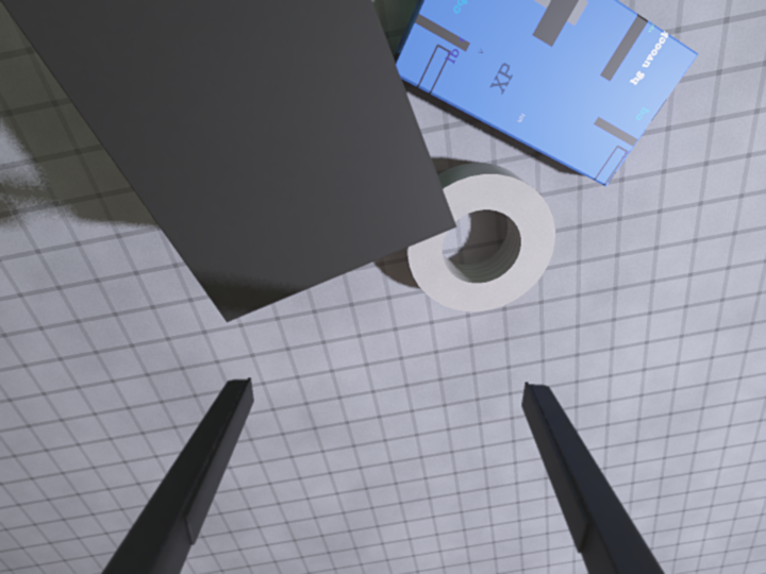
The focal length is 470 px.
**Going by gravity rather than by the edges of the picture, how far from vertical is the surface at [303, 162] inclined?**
90°.

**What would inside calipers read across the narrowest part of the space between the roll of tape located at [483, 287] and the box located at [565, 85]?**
12 millimetres.

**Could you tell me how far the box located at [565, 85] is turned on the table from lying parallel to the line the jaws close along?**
25°.

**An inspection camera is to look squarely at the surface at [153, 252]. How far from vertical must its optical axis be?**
0°.

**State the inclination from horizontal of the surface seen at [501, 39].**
0°.

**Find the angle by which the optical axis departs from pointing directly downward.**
28°.

